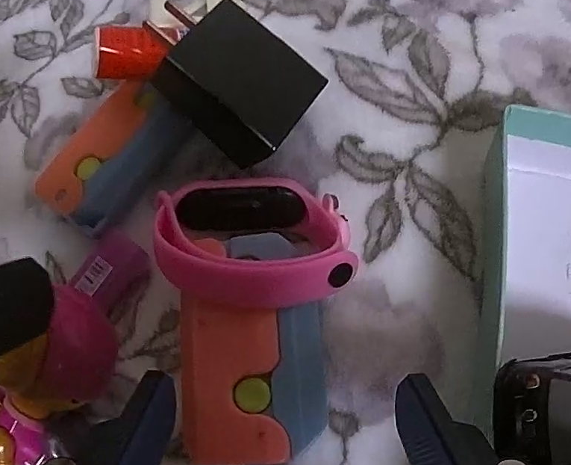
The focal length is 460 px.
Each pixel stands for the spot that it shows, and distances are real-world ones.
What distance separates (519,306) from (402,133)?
0.08 m

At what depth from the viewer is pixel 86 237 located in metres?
0.17

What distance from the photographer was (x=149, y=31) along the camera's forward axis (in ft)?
0.54

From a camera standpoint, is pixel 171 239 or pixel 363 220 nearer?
pixel 171 239

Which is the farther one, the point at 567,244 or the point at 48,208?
the point at 48,208

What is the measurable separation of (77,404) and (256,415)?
0.178 ft

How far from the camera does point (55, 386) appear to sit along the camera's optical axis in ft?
0.37

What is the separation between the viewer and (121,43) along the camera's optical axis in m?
0.16

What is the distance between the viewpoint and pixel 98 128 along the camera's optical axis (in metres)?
0.17

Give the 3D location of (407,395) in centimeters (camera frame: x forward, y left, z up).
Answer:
(10.1, -2.9, -3.8)

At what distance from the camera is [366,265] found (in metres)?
0.15

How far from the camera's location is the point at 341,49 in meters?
0.20

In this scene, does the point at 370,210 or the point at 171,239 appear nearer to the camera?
the point at 171,239

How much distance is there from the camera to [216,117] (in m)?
0.15

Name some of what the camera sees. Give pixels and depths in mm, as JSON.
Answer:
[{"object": "black charger cube", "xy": [236, 83], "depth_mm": 147}, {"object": "orange canister", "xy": [124, 53], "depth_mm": 157}, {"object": "pink wristband", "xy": [251, 240], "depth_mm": 140}]

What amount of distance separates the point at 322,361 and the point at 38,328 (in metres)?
0.08

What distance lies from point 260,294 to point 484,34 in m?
0.17

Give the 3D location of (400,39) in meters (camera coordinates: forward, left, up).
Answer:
(0.193, -0.052, 0.088)
